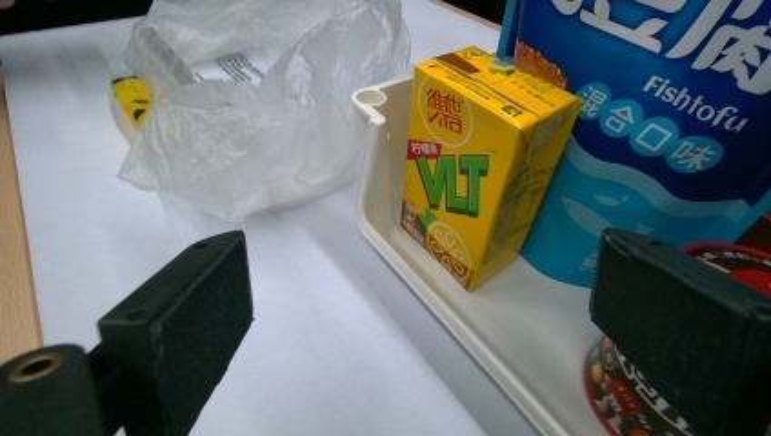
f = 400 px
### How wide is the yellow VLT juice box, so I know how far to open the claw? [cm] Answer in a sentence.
The yellow VLT juice box is approximately 7.3cm in width.

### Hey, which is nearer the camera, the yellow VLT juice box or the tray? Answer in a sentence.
In the depth comparison of the yellow VLT juice box and the tray, the closer one is the yellow VLT juice box.

